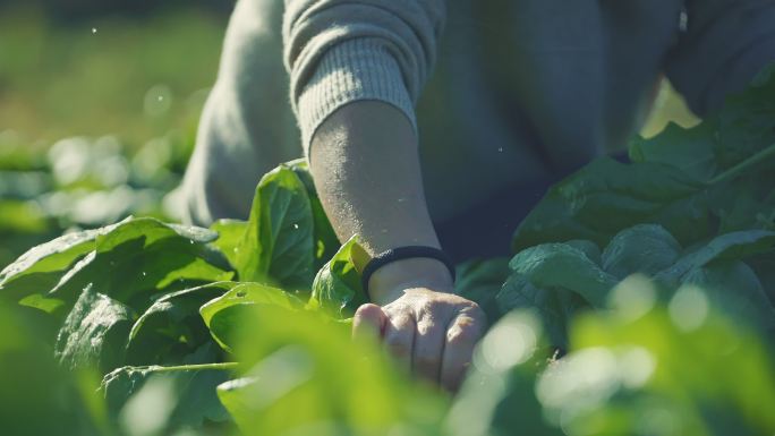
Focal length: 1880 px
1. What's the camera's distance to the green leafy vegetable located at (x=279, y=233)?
Around 1.55m.
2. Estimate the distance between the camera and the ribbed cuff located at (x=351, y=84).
Around 1.53m.
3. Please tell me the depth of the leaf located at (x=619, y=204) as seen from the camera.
Around 1.52m.
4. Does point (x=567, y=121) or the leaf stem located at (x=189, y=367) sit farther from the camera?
Point (x=567, y=121).
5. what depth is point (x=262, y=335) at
Around 0.96m.
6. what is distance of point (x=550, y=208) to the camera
Around 1.52m.
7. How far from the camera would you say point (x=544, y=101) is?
Around 1.88m.
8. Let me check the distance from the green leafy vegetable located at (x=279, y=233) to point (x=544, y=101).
Around 0.43m.
